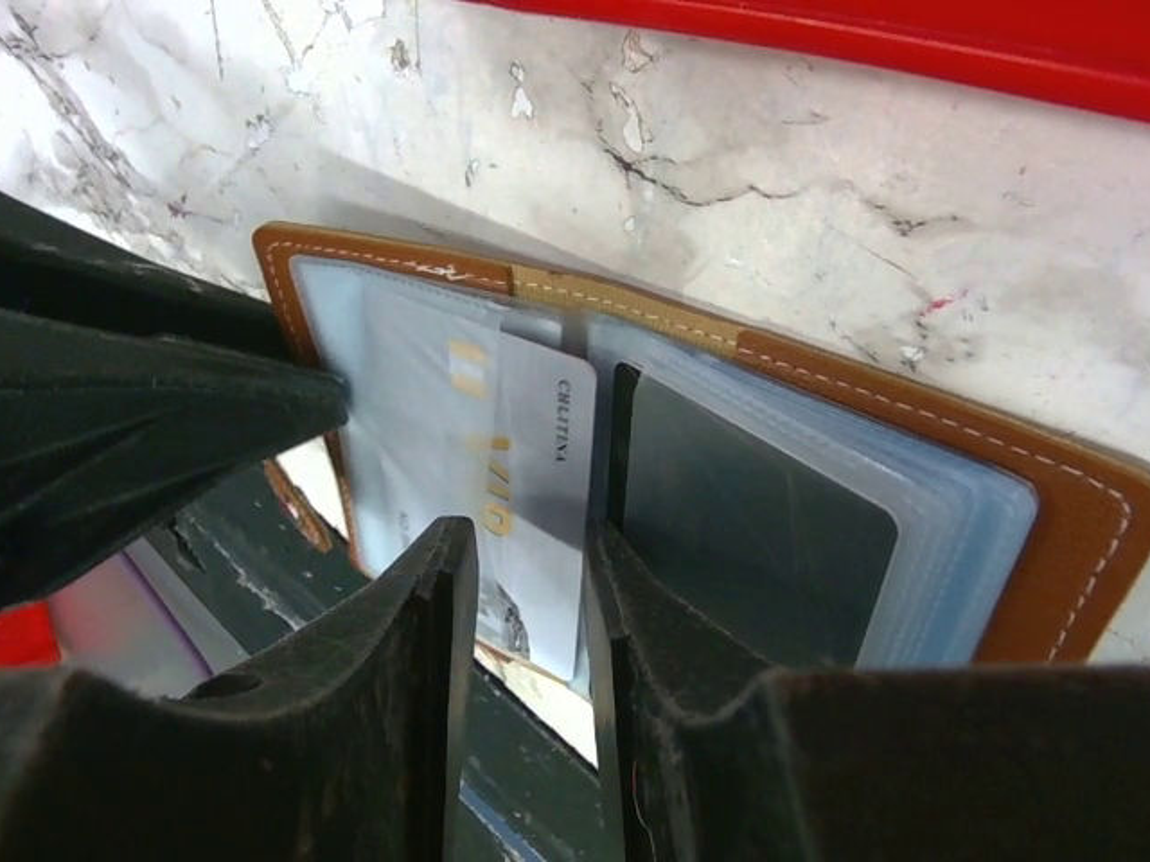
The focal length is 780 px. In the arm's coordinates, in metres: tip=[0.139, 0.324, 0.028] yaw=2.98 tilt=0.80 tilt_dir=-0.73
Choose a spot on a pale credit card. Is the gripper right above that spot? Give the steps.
Pale credit card: at (543, 412)
Going straight down, the gripper lands at: (553, 518)
Offset right in the picture ≈ -0.002 m
Offset up in the picture ≈ 0.023 m
Picture right, in the arm's axes = (cos(yaw), sin(yaw)) = (cos(2.98), sin(2.98)) = (-0.987, 0.161)
Picture up, in the arm's axes = (-sin(yaw), cos(yaw)) = (-0.161, -0.987)
Move = offset right × picture right + offset up × picture up = -0.002 × (-0.987, 0.161) + 0.023 × (-0.161, -0.987) = (-0.002, -0.023) m
Target = tip + move = (0.139, 0.324) + (-0.002, -0.023) = (0.137, 0.301) m
Length of the move = √((-0.002)² + (-0.023)²) = 0.023 m
Lined up (within 0.02 m)? 0.023 ≥ 0.02, so no
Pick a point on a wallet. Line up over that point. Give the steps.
Wallet: at (886, 528)
Going straight down, the gripper lands at: (553, 518)
Offset right in the picture ≈ 0.060 m
Offset up in the picture ≈ 0.022 m
Picture right, in the arm's axes = (cos(yaw), sin(yaw)) = (cos(2.98), sin(2.98)) = (-0.987, 0.161)
Picture up, in the arm's axes = (-sin(yaw), cos(yaw)) = (-0.161, -0.987)
Move = offset right × picture right + offset up × picture up = 0.060 × (-0.987, 0.161) + 0.022 × (-0.161, -0.987) = (-0.063, -0.012) m
Target = tip + move = (0.139, 0.324) + (-0.063, -0.012) = (0.076, 0.312) m
Length of the move = √((-0.063)² + (-0.012)²) = 0.064 m
Lined up to begin with (within 0.02 m)? 0.064 ≥ 0.02, so no
